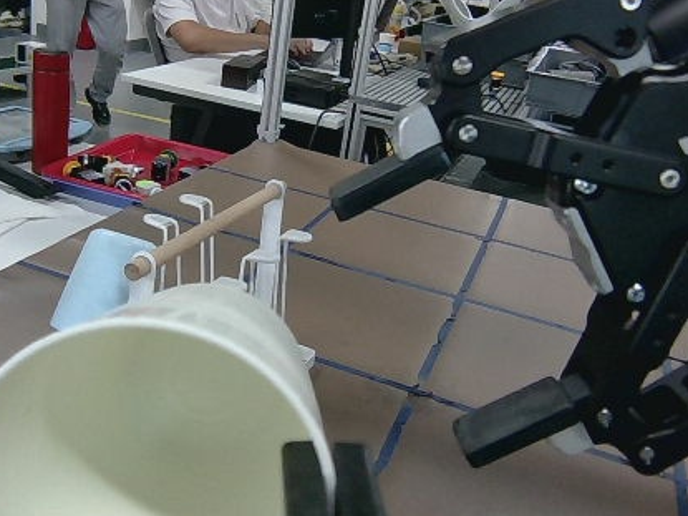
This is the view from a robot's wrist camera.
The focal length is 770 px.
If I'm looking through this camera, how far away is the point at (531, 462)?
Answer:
I'd say 70.0 cm.
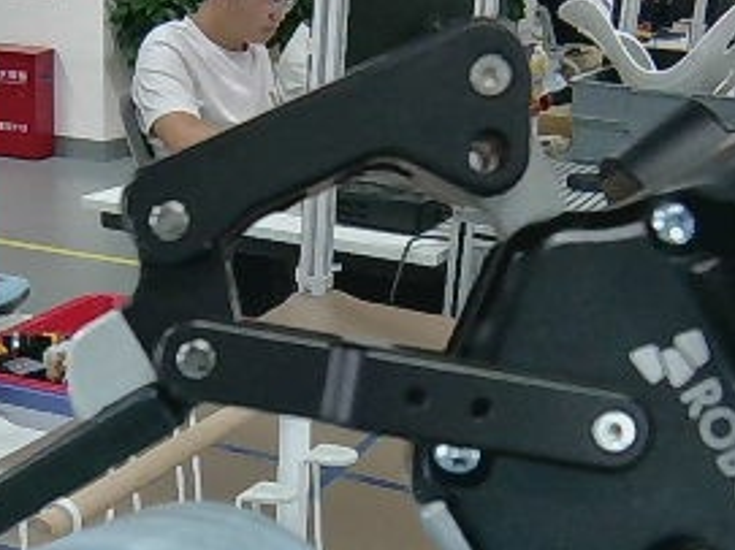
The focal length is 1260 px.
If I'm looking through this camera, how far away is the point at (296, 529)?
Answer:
I'd say 70.3 cm.
